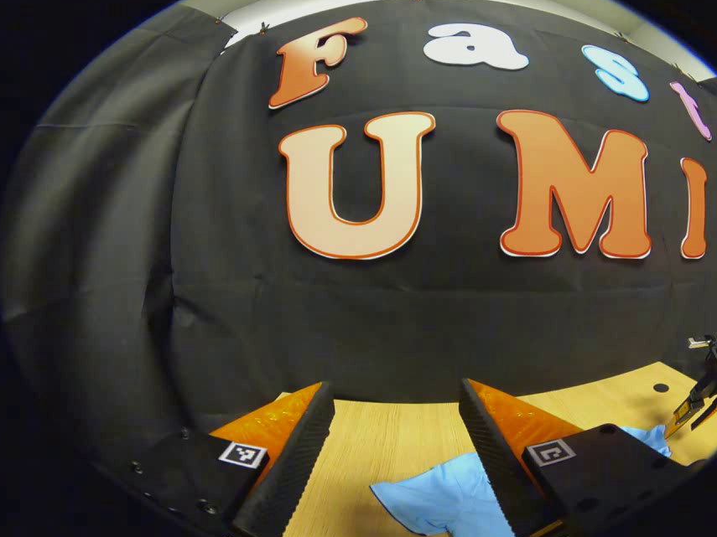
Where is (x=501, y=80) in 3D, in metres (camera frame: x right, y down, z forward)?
(0.277, -0.453, 0.368)

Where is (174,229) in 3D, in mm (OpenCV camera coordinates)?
(-468, -107, 552)

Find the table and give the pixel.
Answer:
(379,441)

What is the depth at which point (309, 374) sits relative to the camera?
603 mm

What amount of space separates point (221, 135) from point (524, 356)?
981 millimetres

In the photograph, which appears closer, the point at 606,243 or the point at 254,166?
the point at 606,243

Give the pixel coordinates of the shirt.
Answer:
[445, 499]

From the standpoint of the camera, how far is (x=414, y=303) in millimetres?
520

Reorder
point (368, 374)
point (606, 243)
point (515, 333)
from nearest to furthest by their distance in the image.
point (606, 243)
point (515, 333)
point (368, 374)

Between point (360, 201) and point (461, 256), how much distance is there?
0.24m

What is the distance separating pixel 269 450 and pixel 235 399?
657 millimetres

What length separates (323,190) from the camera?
557mm

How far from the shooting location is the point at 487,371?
0.50 meters

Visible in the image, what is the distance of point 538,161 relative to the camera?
366 millimetres

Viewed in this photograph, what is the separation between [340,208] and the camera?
55.2 cm

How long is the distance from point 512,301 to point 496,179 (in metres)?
0.27

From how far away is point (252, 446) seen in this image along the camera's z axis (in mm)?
77

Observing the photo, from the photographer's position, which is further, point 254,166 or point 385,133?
point 254,166

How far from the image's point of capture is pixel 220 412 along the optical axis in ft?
1.76
